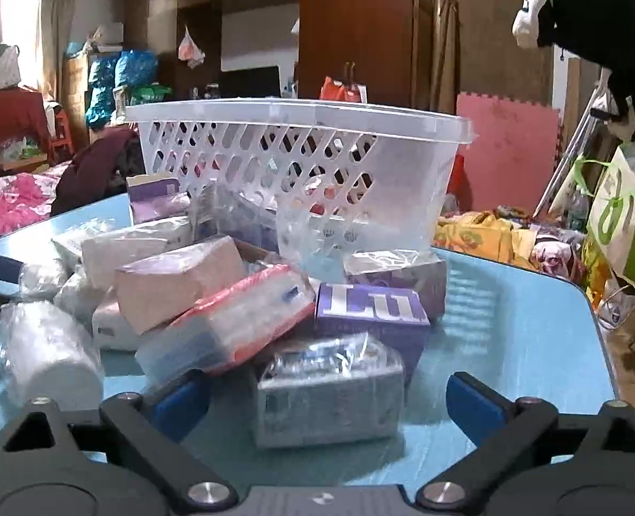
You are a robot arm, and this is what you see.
**Question:** Which of point 298,479 and point 570,285 is the camera farther from? Answer in a sentence.
**Answer:** Point 570,285 is the more distant one.

**Question:** camera to point 432,73 distance pls
(Unit: m) Roughly is fine. Tell me briefly.
**Answer:** 2.41 meters.

**Question:** Along the viewing direction, how far away is point 203,360? (Unit: m) Roughly is fine. Tell me briefly.
**Answer:** Maybe 0.13 meters.

**Question:** how far is it point 432,73 to point 497,336
(Unit: m) Roughly is fine. Tell me briefly.
**Answer:** 2.60 meters or so.

